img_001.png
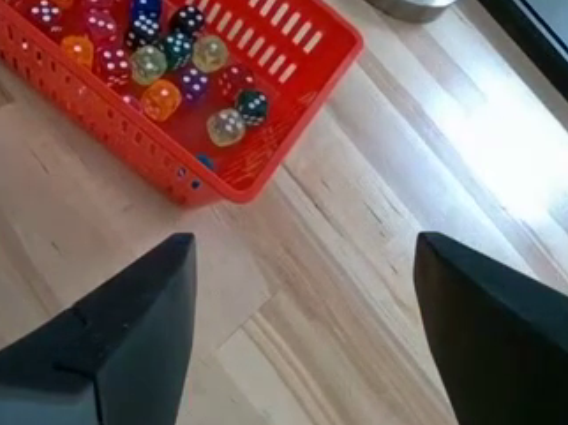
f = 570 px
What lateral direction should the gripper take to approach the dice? left
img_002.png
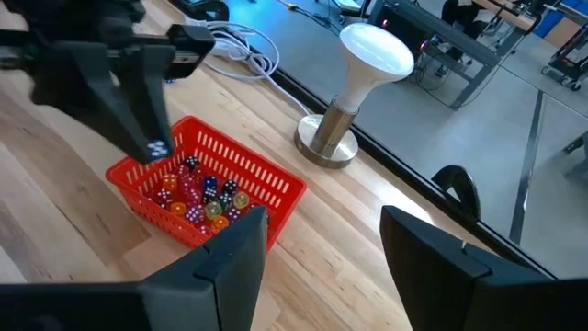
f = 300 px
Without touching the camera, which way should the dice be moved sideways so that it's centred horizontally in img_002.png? right
